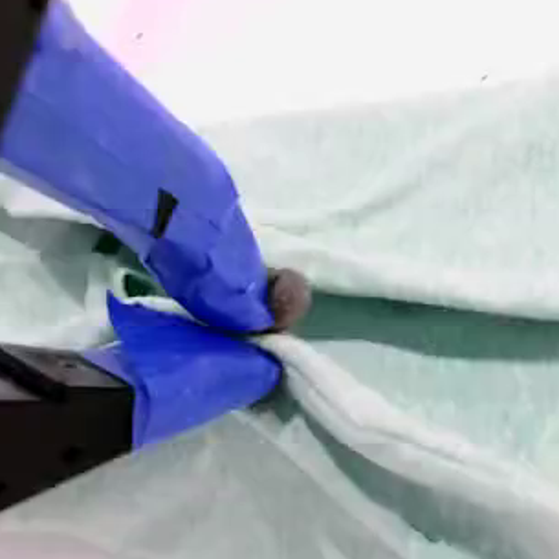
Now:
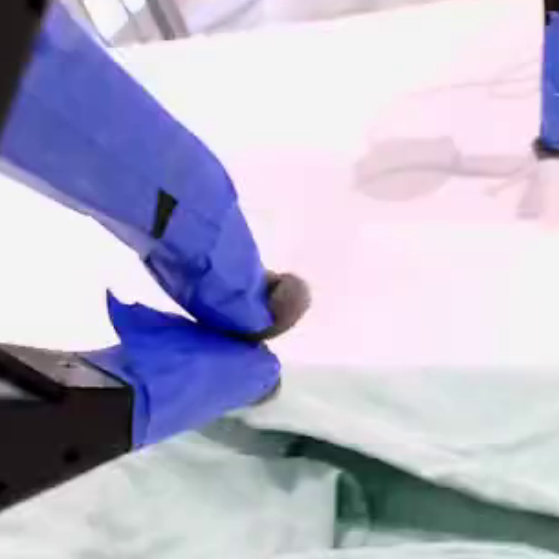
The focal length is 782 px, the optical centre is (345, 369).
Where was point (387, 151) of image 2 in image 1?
out of view
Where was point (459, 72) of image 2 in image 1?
out of view
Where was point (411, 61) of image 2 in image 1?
out of view
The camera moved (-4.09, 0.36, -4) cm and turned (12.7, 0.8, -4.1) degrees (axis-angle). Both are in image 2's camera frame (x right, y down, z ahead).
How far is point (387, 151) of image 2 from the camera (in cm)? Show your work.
Match in image 1: out of view, so can't triangulate
Depth by eye ≈ 30.1 cm
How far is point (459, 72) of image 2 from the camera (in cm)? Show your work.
Match in image 1: out of view, so can't triangulate
Depth by eye ≈ 31.4 cm
